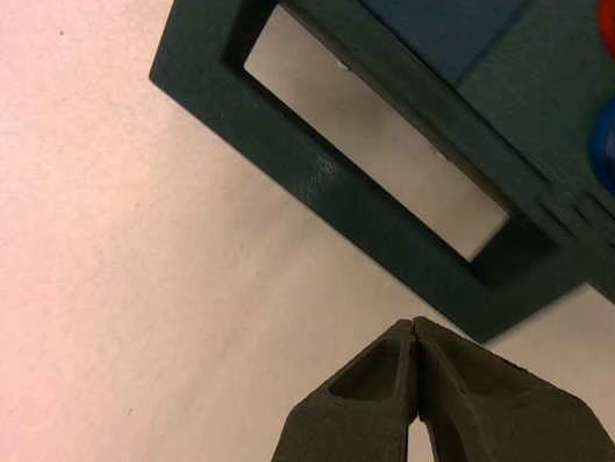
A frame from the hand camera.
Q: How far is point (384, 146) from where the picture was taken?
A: 0.216 meters
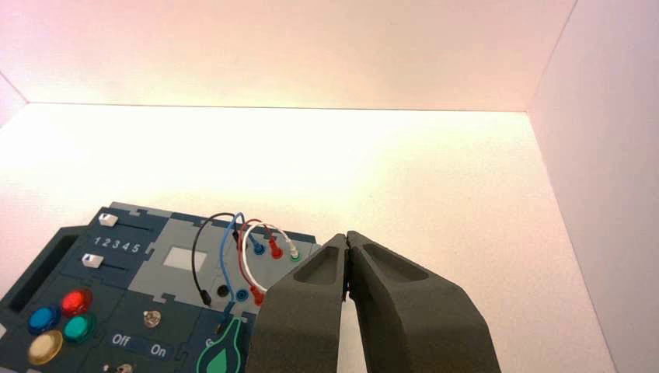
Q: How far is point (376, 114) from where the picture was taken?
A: 0.655 meters
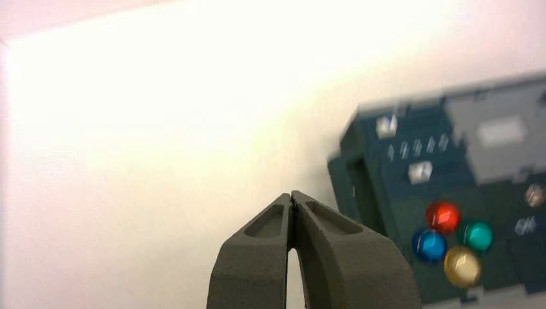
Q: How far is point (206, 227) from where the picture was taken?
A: 0.359 meters
